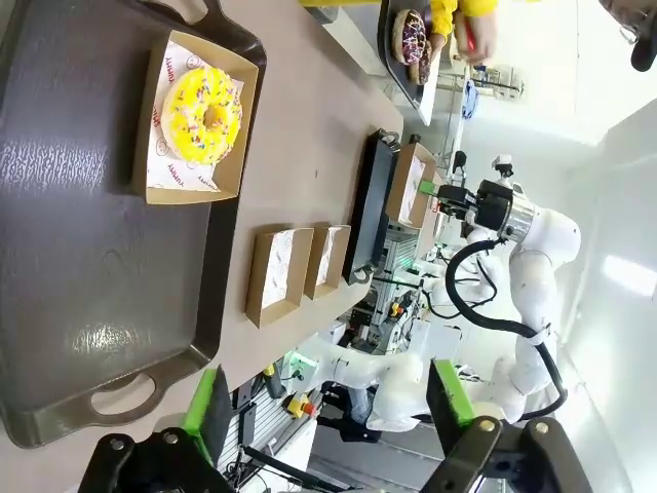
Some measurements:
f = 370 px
the surface at (539, 430) range from camera: 85 millimeters
the surface at (300, 183) range from camera: 592 millimeters
the surface at (240, 112) range from camera: 349 millimeters
the surface at (529, 66) range from camera: 3766 millimeters
the surface at (150, 355) range from camera: 362 millimeters
the surface at (392, 315) range from camera: 2738 millimeters
camera range to the surface at (592, 152): 3740 millimeters
line length the surface at (240, 112) to the surface at (592, 152): 4959 millimeters
